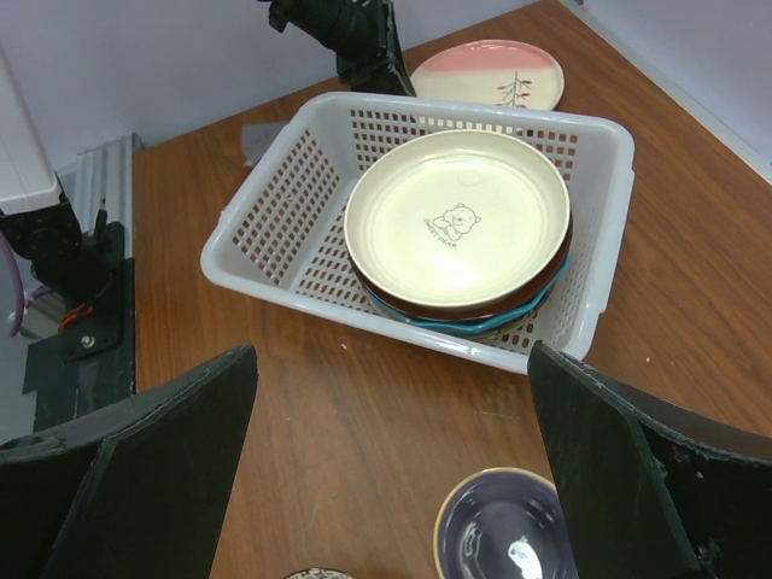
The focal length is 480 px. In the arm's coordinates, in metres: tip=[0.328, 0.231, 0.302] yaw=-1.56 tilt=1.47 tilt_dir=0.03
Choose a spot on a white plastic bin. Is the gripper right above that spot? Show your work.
White plastic bin: at (274, 247)
Going straight down, the gripper lands at: (454, 511)
Error right in the image ≈ -0.171 m
Error up in the image ≈ 0.256 m
Image right, in the arm's axes = (cos(yaw), sin(yaw)) = (cos(-1.56), sin(-1.56)) = (0.011, -1.000)
Image up, in the arm's axes = (-sin(yaw), cos(yaw)) = (1.000, 0.011)
Move = error right × image right + error up × image up = -0.171 × (0.011, -1.000) + 0.256 × (1.000, 0.011) = (0.254, 0.174) m
Target = tip + move = (0.328, 0.231) + (0.254, 0.174) = (0.582, 0.405) m
Distance to move = √(0.254² + 0.174²) = 0.308 m
Lined up (within 0.02 m)? 0.308 ≥ 0.02, so no
